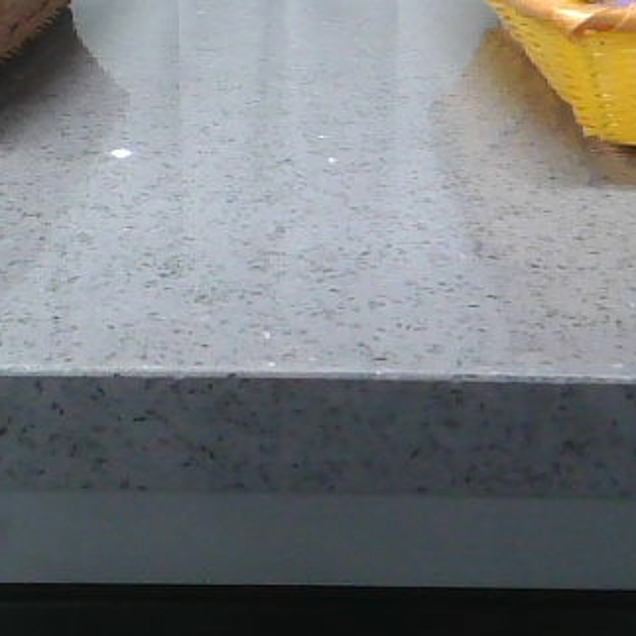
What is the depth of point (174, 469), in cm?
26.2
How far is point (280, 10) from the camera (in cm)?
87.4
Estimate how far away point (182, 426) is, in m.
0.26
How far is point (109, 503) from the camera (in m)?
0.29
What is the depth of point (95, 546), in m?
0.30
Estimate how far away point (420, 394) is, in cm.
25.1
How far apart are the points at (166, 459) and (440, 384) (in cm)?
7.6
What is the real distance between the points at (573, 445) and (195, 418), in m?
0.10
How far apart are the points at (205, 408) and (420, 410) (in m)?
0.06
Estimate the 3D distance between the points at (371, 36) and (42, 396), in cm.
66.9
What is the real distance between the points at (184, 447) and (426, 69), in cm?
65.0
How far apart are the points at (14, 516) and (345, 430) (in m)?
0.11
